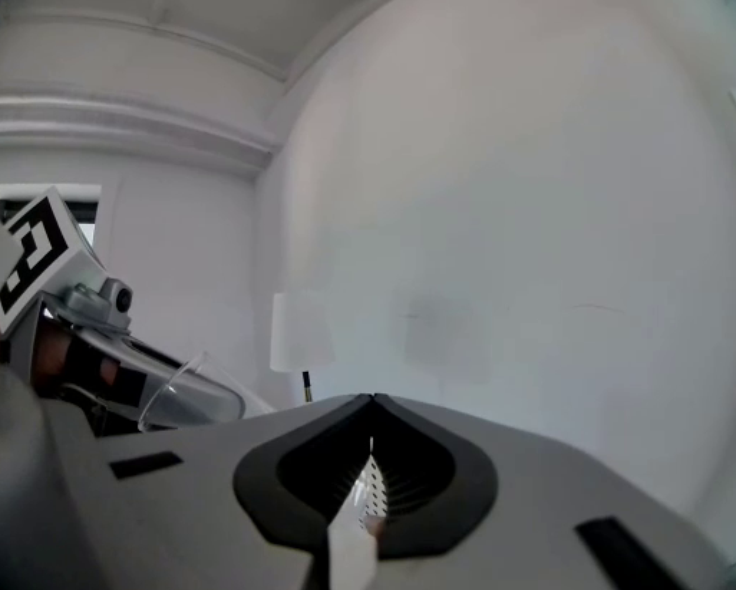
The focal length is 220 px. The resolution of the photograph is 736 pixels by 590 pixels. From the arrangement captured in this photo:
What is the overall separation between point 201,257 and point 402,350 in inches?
55.09

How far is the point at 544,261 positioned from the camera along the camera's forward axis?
1.228 feet

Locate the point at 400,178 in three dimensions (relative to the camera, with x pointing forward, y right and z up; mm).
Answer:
(603, 98, 352)

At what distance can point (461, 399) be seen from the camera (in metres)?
0.507

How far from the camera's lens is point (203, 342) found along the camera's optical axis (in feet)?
4.012

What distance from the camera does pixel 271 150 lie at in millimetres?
1194

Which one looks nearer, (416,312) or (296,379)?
(416,312)

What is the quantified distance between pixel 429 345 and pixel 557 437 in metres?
0.394

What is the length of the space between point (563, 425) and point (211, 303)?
1758mm

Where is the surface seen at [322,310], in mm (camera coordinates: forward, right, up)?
(518, -111, -38)

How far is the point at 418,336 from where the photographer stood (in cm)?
59.3

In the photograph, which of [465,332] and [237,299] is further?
[237,299]

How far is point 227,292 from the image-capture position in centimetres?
135.6

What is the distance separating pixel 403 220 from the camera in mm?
608

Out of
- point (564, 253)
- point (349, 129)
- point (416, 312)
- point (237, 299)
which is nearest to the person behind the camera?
point (564, 253)

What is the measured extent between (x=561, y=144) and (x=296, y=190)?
1.074 meters

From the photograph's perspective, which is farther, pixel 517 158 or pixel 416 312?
pixel 416 312

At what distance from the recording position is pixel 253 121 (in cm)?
132.1

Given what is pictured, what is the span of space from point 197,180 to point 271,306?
1.045m

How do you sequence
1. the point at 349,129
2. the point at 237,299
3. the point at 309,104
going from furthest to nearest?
1. the point at 237,299
2. the point at 309,104
3. the point at 349,129

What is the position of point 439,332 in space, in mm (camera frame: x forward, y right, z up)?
(549, 188, -99)

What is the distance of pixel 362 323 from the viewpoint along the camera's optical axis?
740 millimetres

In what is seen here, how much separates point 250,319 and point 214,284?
1.135 ft
